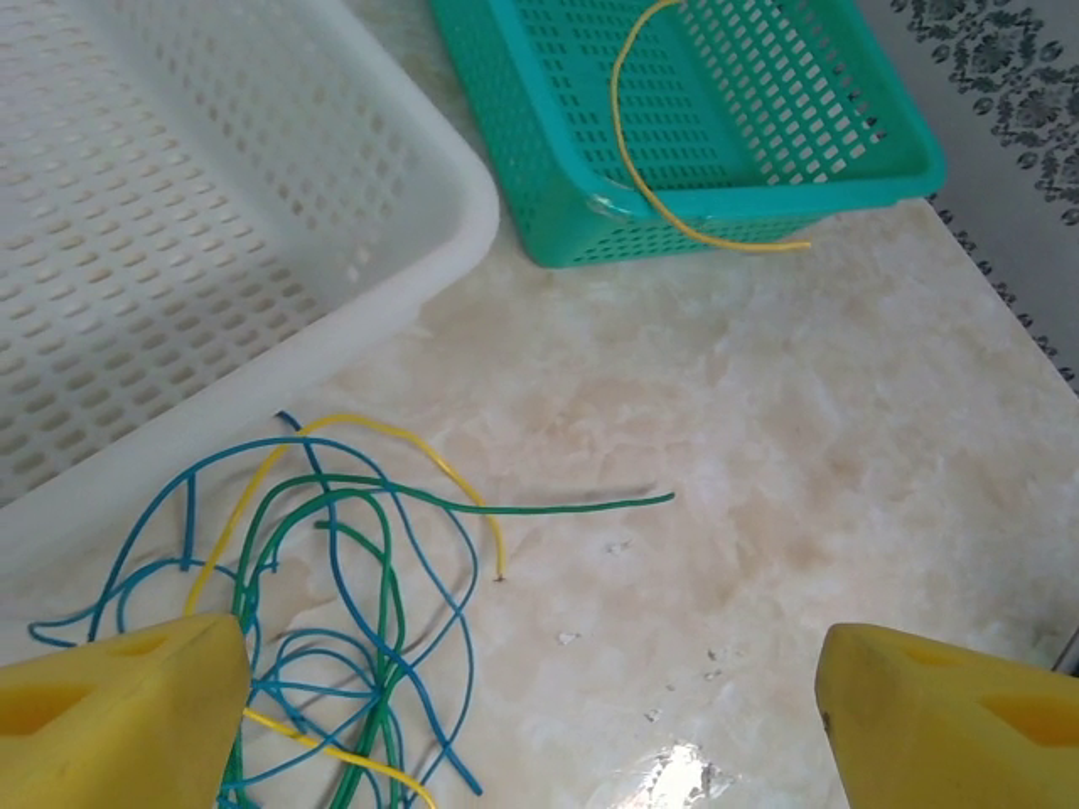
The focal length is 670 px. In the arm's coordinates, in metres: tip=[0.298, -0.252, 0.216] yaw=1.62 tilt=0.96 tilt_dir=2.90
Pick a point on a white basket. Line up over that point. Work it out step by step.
White basket: at (238, 198)
Where the gripper would land: (341, 698)
Gap right in the image ≈ -0.078 m
Gap up in the image ≈ 0.221 m
Image right, in the arm's axes = (cos(yaw), sin(yaw)) = (cos(1.62), sin(1.62)) = (-0.049, 0.999)
Image up, in the arm's axes = (-sin(yaw), cos(yaw)) = (-0.999, -0.049)
Move = gap right · image right + gap up · image up = -0.078 · (-0.049, 0.999) + 0.221 · (-0.999, -0.049) = (-0.217, -0.089) m
Target = tip + move = (0.298, -0.252) + (-0.217, -0.089) = (0.081, -0.341) m
Distance to move = √((-0.217)² + (-0.089)²) = 0.235 m
Lined up already (within 0.02 m)? 0.235 ≥ 0.02, so no
